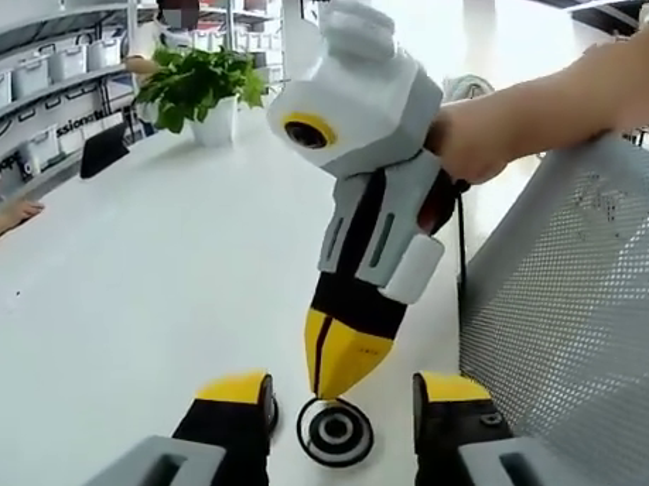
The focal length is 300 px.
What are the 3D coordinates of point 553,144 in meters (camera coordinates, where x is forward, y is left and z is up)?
(0.165, -0.168, 0.074)

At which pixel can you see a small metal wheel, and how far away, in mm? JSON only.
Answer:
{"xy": [334, 433], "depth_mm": 150}

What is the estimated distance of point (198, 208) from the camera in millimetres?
450

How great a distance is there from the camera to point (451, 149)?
157mm

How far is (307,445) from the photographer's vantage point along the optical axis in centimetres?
15.2

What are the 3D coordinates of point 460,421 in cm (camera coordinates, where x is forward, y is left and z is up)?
(6.9, -3.8, -5.3)

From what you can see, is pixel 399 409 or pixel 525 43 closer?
pixel 399 409

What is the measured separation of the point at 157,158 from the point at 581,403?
991 millimetres

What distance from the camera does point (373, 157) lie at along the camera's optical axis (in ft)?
0.468

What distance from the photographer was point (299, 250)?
0.335 metres

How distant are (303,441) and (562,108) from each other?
28.8cm

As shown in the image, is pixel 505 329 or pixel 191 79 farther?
pixel 191 79

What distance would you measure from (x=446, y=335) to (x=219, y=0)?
4.147 metres

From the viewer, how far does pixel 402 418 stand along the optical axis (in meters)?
0.168

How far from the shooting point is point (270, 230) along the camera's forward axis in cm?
37.5

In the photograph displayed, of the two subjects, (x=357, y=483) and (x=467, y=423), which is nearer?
(x=467, y=423)

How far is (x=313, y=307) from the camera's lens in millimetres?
172

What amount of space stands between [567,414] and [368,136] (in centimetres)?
18.8
